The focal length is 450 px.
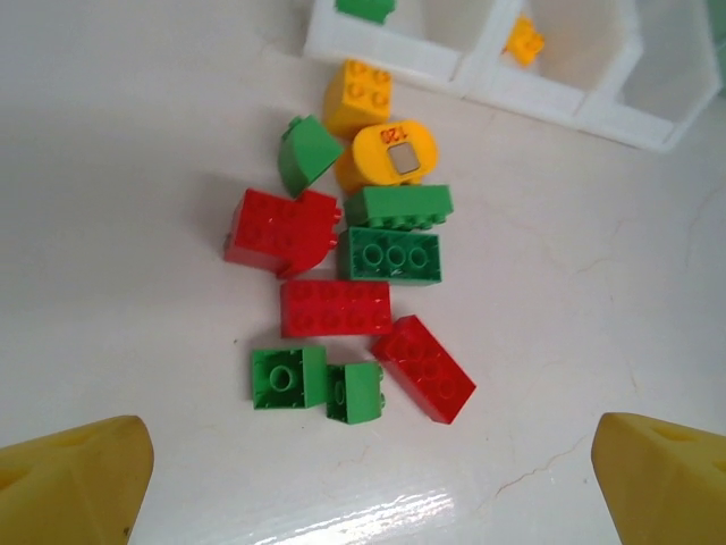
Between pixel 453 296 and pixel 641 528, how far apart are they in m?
0.239

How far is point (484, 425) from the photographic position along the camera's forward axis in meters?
0.308

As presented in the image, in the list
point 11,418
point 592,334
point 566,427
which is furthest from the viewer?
point 592,334

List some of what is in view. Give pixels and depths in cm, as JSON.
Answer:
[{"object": "legos", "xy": [364, 284], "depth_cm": 26.5}]

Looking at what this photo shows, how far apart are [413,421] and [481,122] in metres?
0.238

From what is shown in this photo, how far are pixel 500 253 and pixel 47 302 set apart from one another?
11.41 inches

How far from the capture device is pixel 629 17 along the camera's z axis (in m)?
0.338

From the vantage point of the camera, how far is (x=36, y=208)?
0.217 meters

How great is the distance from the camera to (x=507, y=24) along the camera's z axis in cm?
29.3

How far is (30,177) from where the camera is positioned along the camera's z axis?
218mm

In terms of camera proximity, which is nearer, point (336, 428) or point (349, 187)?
point (336, 428)

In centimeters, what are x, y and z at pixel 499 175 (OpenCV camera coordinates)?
(10.9, -7.7, 35.7)

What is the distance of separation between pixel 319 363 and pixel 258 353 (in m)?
0.033

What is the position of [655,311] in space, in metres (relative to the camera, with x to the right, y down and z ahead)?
(0.273, 0.037, 0.414)

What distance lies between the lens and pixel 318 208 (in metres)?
0.248

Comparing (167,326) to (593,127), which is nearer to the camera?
(167,326)

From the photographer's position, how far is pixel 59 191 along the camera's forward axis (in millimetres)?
222

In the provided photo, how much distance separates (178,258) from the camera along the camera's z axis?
0.241 metres
